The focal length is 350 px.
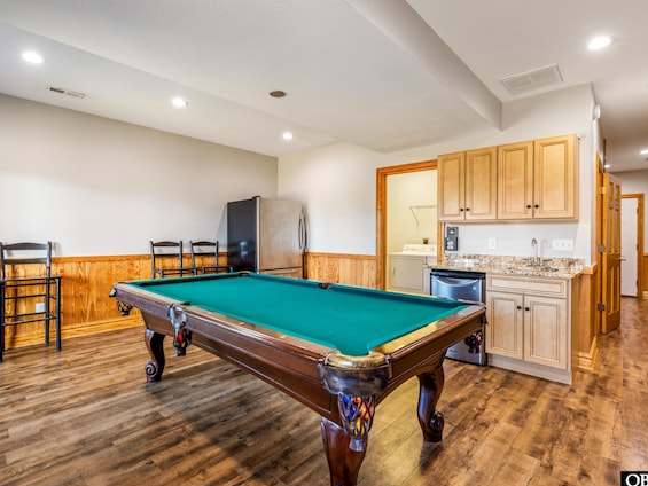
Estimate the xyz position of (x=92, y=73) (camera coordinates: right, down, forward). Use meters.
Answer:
(-1.99, -1.45, 2.90)

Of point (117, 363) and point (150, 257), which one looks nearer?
point (117, 363)

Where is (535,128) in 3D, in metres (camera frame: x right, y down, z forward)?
(2.02, -1.09, 3.39)

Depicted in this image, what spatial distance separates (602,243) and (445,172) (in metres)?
1.73

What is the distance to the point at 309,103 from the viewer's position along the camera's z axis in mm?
2853

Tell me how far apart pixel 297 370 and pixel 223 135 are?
4.24 metres

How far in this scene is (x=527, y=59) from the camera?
2783mm

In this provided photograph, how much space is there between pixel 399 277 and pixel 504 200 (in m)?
2.11

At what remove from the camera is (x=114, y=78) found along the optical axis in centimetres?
299

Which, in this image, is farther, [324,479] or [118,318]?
[118,318]

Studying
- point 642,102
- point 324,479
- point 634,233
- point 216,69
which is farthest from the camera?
point 634,233

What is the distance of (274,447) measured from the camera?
73.0 inches

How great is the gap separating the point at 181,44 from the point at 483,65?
2328 millimetres

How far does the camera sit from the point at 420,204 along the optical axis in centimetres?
593

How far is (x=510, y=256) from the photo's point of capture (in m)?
3.53

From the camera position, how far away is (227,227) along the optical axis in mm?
5270

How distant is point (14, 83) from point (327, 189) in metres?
3.72

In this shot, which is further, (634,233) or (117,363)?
(634,233)

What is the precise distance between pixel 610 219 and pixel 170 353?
15.9 feet

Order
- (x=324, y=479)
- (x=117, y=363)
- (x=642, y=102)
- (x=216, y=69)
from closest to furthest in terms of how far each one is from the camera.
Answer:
(x=324, y=479)
(x=216, y=69)
(x=117, y=363)
(x=642, y=102)

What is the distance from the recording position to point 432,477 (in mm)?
1642

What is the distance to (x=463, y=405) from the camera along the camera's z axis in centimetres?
236

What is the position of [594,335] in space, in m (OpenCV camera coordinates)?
(2.70, 0.93, 3.56)
